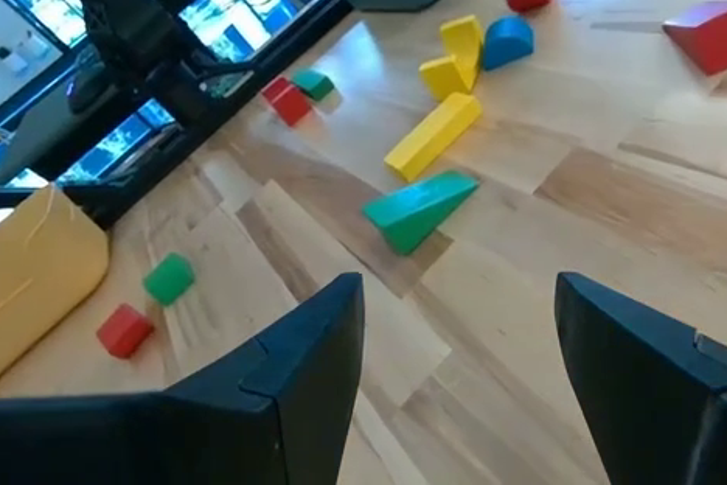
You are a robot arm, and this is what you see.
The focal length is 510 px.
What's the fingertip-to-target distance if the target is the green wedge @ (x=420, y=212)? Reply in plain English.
Straight-line range from the fingertips to the green wedge @ (x=420, y=212): 17.5 centimetres.

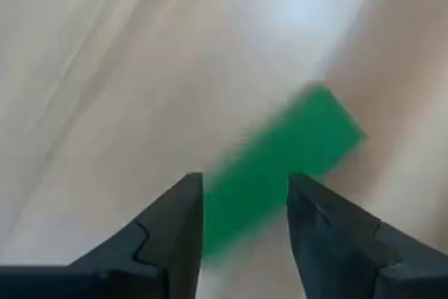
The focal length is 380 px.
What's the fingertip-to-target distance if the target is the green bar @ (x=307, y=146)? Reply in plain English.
Straight-line range from the fingertips to the green bar @ (x=307, y=146): 4.1 centimetres.

